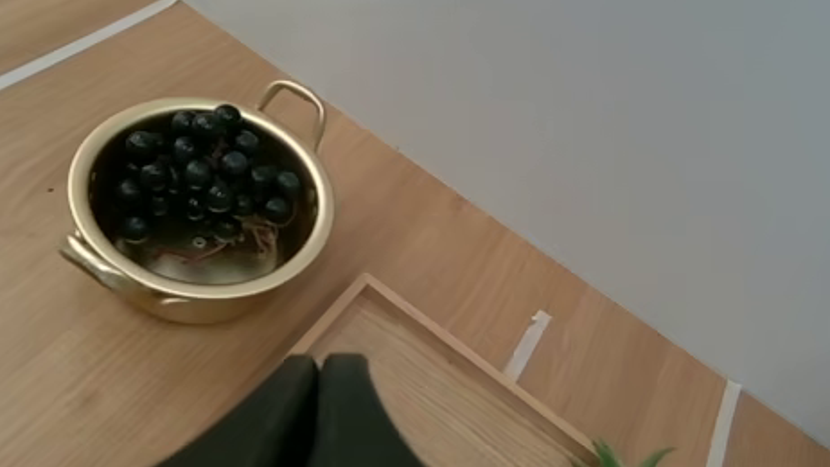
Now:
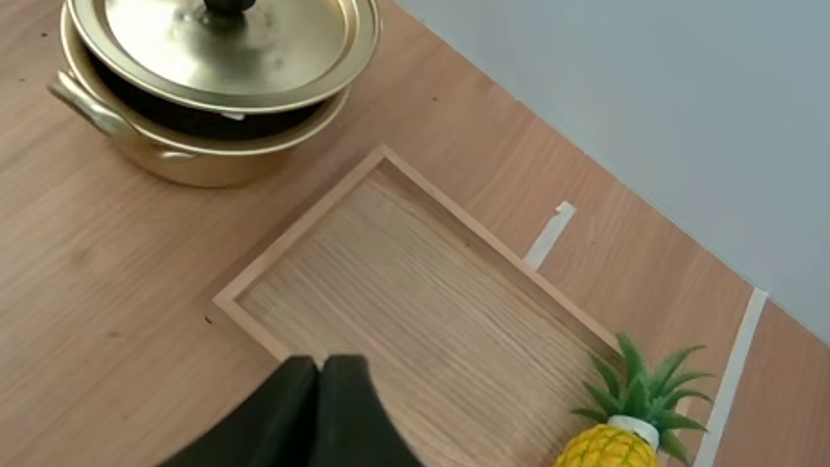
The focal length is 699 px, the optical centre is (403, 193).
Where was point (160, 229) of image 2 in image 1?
[161, 367]
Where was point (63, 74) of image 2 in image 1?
[71, 237]
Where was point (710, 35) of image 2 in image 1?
[655, 154]
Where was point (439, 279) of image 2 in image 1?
[424, 397]
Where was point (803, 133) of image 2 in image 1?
[749, 237]
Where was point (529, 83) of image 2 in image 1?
[498, 201]
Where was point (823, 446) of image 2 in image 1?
out of view
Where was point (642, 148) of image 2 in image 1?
[607, 255]
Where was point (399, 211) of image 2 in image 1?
[384, 333]
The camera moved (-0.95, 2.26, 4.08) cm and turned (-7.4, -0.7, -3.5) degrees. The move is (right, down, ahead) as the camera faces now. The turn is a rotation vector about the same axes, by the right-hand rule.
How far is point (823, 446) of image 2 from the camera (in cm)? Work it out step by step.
In image 1: out of view, so can't triangulate
Depth by eye ≈ 48.8 cm
